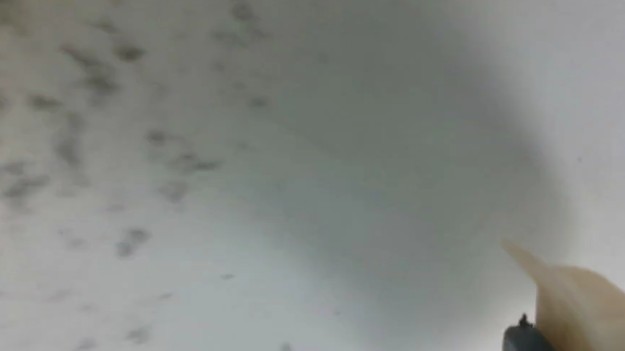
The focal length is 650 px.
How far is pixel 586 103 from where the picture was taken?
0.126 meters

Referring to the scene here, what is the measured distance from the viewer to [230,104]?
120mm

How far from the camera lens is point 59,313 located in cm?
13.0

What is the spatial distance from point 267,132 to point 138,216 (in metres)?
0.030

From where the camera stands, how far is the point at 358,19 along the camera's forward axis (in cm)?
11.7

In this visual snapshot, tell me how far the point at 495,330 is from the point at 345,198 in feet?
0.153

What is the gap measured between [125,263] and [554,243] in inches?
3.46

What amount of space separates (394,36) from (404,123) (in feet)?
0.053

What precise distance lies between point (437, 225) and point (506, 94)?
0.096ft

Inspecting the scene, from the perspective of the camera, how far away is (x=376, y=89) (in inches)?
4.79

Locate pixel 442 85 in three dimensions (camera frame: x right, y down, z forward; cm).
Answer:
(2.4, -1.7, 12.2)

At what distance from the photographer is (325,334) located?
0.453 ft

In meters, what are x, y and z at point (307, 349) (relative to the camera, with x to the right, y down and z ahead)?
(-0.001, 0.038, 0.139)

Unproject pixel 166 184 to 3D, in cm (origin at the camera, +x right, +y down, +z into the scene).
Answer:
(-2.7, 0.2, 12.5)

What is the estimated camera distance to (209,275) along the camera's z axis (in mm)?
131

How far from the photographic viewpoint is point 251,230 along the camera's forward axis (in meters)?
0.129

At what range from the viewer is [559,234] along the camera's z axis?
0.135 m

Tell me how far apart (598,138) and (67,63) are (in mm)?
100
